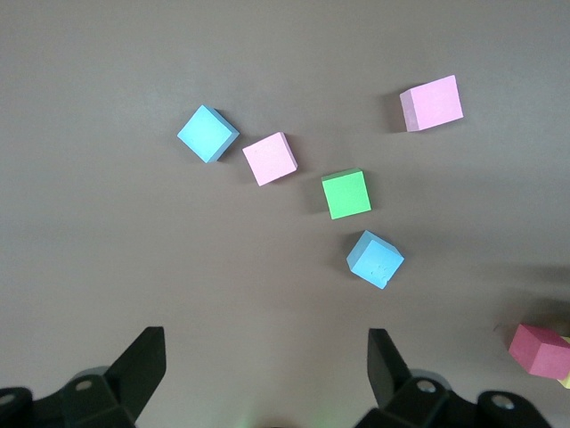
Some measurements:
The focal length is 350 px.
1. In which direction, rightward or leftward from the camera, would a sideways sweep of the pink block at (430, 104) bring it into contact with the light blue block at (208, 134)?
Leftward
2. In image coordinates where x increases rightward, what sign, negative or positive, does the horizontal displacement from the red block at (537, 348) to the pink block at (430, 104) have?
Negative
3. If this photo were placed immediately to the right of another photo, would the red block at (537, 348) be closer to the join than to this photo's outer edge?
No
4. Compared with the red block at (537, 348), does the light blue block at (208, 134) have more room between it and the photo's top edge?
No
